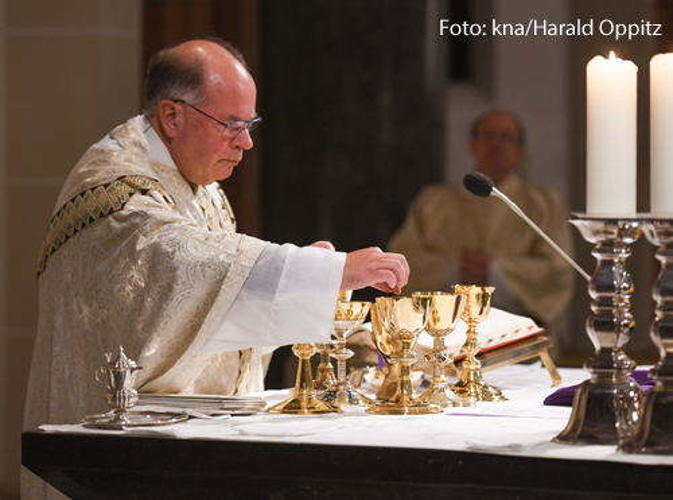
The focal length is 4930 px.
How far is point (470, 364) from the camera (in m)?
8.615
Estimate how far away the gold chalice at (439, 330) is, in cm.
846.5
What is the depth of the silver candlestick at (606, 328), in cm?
805.0
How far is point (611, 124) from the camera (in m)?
7.987
